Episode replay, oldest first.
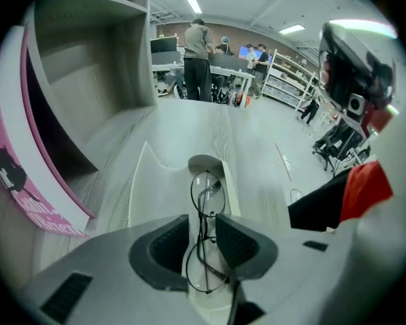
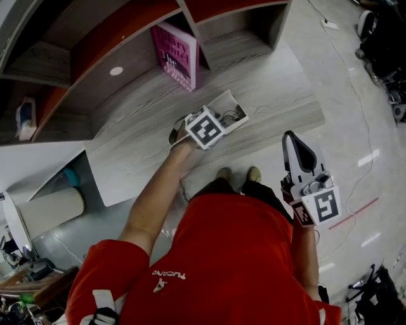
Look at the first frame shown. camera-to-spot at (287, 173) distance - 102 cm
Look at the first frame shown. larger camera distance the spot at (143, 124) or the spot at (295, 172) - the spot at (295, 172)
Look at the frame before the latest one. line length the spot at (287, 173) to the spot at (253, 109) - 183 cm
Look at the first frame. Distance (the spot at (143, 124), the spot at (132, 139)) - 6 cm
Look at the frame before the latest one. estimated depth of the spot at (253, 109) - 217 cm
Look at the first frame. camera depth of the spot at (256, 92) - 312 cm
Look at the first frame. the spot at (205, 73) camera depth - 116 cm
